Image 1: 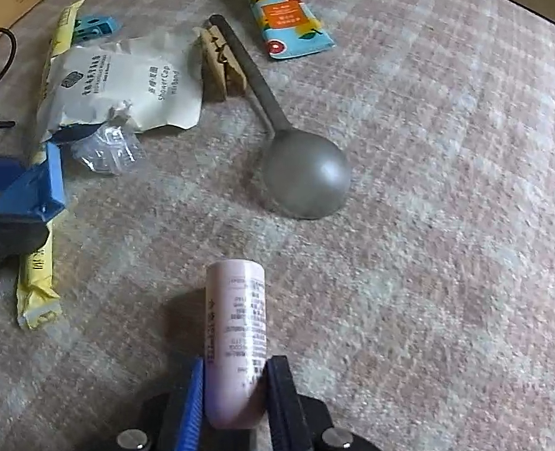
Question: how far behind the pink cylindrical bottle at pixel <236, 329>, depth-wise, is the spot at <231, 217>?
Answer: 41 millimetres

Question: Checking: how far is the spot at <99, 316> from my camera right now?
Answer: 138 millimetres

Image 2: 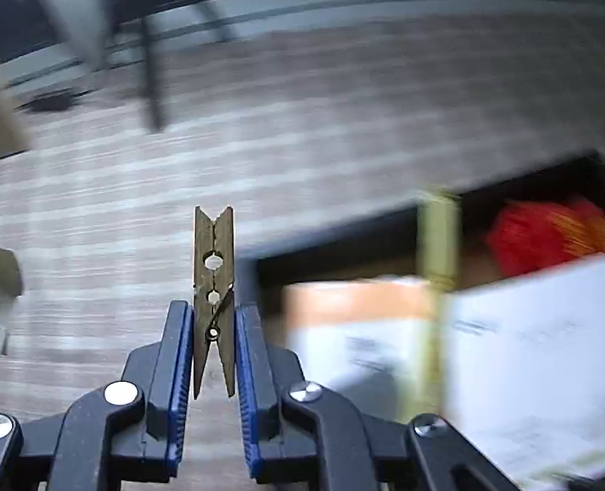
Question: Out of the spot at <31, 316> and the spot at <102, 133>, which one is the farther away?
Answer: The spot at <102, 133>

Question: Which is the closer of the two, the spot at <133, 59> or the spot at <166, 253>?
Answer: The spot at <166, 253>

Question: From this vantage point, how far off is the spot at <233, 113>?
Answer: 347 millimetres

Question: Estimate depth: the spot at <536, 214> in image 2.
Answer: 249 millimetres

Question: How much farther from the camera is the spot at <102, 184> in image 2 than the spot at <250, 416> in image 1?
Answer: 211 millimetres

